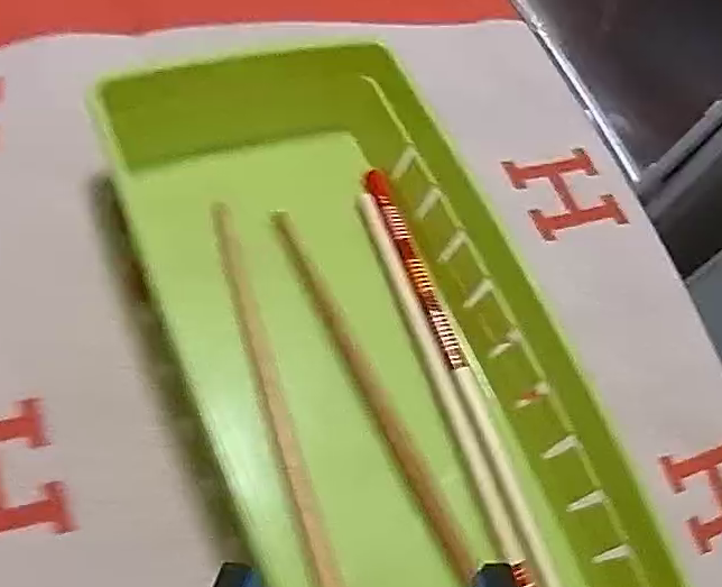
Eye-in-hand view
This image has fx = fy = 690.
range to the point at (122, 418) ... 21.0 centimeters.
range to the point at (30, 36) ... 28.0 centimeters.
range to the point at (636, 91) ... 67.9 centimeters.
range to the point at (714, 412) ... 27.3 centimeters.
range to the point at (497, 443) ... 23.4 centimeters.
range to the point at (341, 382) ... 23.6 centimeters.
